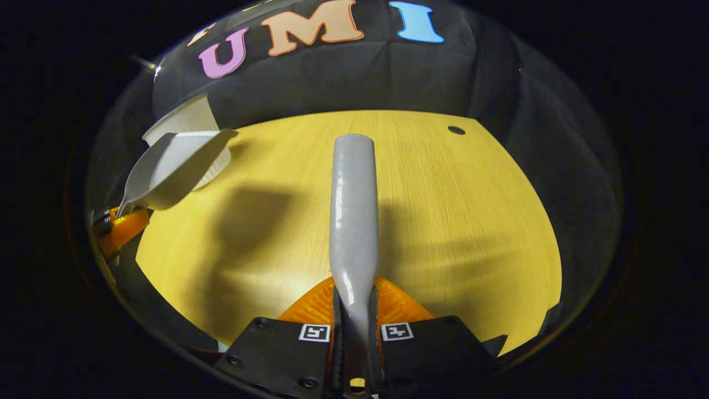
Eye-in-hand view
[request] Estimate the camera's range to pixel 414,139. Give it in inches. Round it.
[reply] Roughly 13 inches.
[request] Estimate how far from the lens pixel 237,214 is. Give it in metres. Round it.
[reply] 0.26 metres.
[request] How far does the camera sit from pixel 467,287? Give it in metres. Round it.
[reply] Around 0.16 metres.
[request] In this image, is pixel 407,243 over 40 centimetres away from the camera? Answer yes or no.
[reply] No.
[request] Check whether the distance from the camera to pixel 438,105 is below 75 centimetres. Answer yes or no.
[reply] Yes.
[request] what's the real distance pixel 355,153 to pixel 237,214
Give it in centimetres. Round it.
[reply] They're about 23 centimetres apart.
